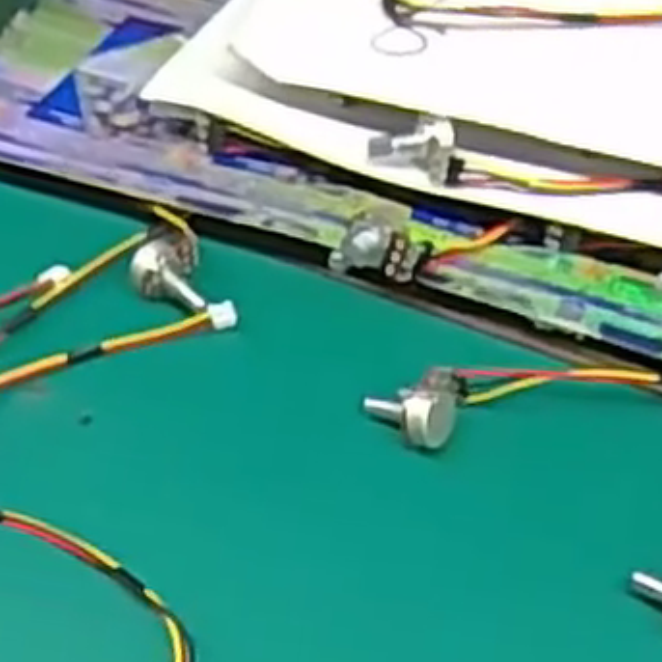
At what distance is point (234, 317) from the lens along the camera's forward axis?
15.91 inches

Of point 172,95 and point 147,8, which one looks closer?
point 172,95

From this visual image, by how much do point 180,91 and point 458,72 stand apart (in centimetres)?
8.6

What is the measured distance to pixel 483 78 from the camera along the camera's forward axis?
16.52 inches

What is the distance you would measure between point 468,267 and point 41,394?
0.128 meters

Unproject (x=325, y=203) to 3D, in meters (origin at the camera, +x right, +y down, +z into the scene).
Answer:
(-0.002, -0.038, 0.414)

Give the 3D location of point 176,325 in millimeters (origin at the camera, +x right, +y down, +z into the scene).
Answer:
(-45, -1, 401)

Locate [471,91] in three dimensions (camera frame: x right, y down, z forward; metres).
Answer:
(0.043, -0.073, 0.420)

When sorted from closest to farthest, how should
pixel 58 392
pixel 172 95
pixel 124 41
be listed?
pixel 58 392 → pixel 172 95 → pixel 124 41

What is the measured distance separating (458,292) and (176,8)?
17.8 cm

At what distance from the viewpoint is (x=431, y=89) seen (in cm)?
42.1

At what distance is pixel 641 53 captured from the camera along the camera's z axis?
413mm

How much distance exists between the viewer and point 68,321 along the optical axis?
406 millimetres

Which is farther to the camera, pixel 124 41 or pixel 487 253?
pixel 124 41

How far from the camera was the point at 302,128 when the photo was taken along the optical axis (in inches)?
16.49

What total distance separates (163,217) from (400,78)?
84 millimetres

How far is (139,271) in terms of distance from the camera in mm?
402

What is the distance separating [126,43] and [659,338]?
0.716ft

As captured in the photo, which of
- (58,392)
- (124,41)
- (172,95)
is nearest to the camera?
(58,392)

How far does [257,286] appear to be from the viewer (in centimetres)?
40.8

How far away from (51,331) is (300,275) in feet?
0.245

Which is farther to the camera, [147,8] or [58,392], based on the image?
[147,8]

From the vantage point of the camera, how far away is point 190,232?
41.0cm
